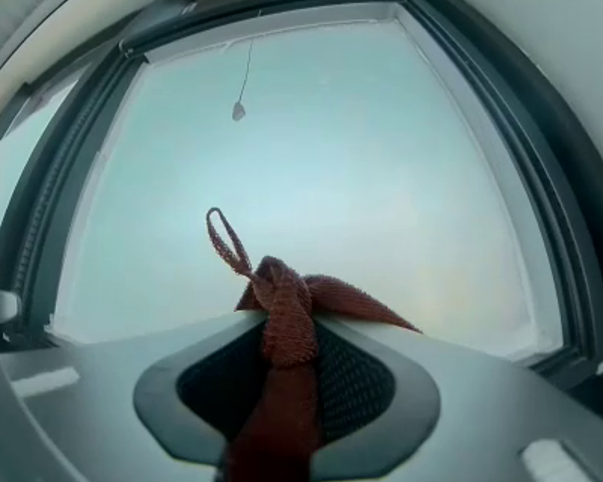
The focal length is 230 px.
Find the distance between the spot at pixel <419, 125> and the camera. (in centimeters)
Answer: 31.2
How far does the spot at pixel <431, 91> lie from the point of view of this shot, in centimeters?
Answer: 32.8
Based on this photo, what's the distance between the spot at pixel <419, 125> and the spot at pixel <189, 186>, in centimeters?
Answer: 38.5
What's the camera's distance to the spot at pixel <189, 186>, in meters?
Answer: 0.334
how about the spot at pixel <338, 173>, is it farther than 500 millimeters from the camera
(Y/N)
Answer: N
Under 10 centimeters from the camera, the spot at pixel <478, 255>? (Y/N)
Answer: N
